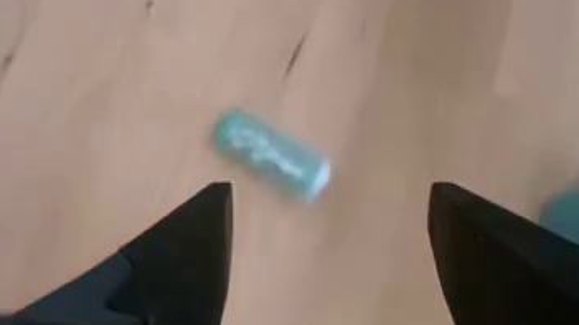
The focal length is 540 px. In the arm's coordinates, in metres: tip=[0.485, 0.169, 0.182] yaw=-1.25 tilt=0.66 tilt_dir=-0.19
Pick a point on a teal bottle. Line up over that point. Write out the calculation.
Teal bottle: pixel (271, 155)
Spot straight below the gripper: (167, 233)
Offset right in the picture ≈ 0.054 m
Offset up in the picture ≈ 0.041 m
Picture right, in the arm's axes = (cos(yaw), sin(yaw)) = (cos(-1.25), sin(-1.25)) = (0.315, -0.949)
Picture up, in the arm's axes = (-sin(yaw), cos(yaw)) = (0.949, 0.315)
Move = offset right · picture right + offset up · picture up = 0.054 · (0.315, -0.949) + 0.041 · (0.949, 0.315) = (0.056, -0.038) m
Target = tip + move = (0.485, 0.169) + (0.056, -0.038) = (0.541, 0.131) m
Length of the move = √(0.056² + (-0.038)²) = 0.068 m
Lined up to begin with (within 0.02 m)? 0.068 ≥ 0.02, so no
